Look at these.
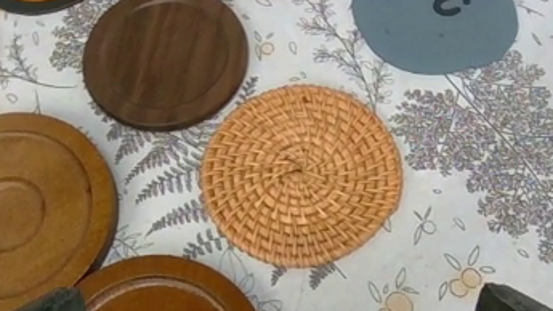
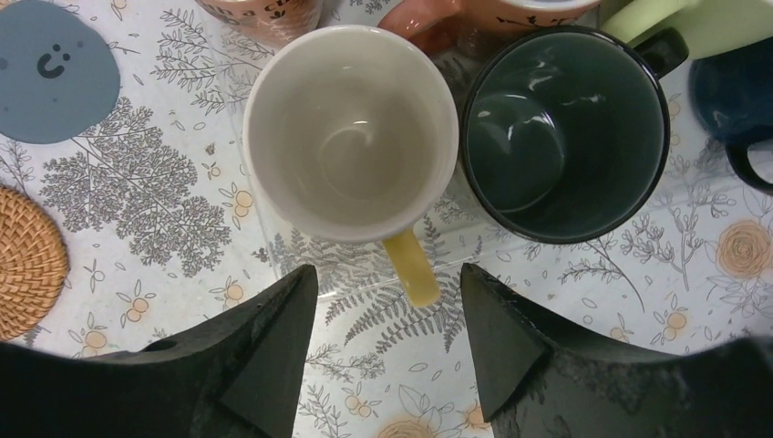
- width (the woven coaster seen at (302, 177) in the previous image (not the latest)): 10 cm
